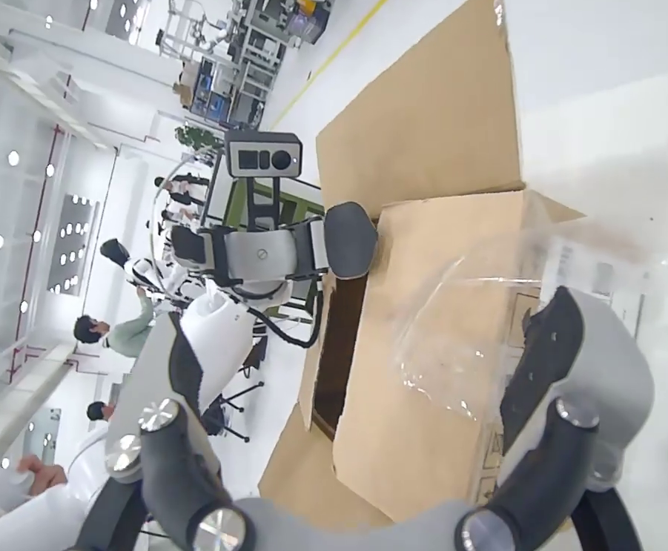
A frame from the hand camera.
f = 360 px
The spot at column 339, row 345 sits 39.7 centimetres from the camera.
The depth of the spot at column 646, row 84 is 28.4 centimetres.
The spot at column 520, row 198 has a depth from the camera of 18.9 centimetres.
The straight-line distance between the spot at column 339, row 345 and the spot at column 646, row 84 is 39.3 centimetres.
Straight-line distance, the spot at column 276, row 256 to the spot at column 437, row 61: 18.6 centimetres.
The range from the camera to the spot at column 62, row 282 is 637.0 centimetres.
